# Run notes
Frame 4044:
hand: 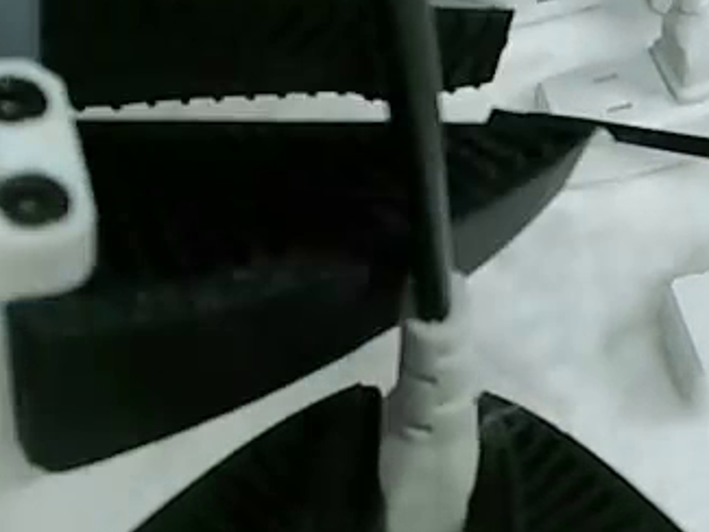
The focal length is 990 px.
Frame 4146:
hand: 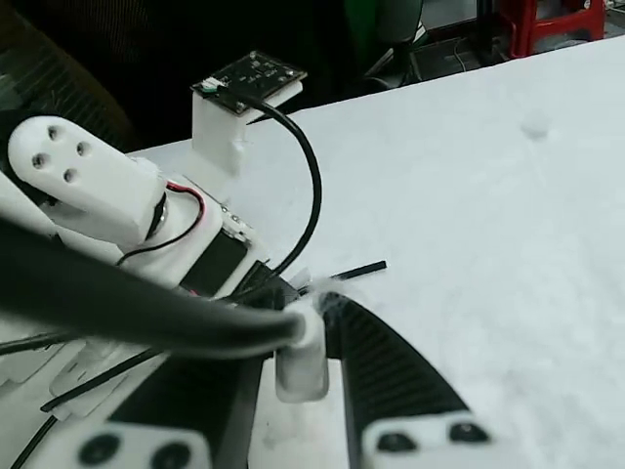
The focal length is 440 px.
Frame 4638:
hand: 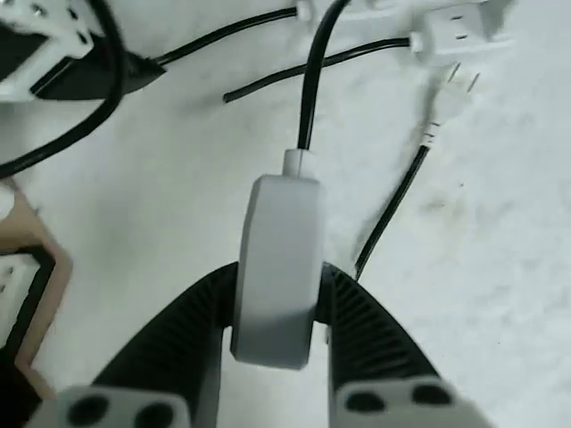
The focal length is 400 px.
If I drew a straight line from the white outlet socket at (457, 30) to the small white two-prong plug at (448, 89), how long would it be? roughly 3.5 cm
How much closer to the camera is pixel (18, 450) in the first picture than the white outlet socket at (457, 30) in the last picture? 14.7 cm
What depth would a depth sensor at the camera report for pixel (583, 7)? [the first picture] roughly 30.5 cm
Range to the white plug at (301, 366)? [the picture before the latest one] roughly 11.9 cm
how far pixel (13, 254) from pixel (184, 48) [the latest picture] roughly 14.1 cm
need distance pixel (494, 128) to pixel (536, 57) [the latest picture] roughly 5.4 cm
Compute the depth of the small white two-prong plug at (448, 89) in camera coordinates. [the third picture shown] roughly 24.4 cm
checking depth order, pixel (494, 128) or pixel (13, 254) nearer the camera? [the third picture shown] pixel (13, 254)
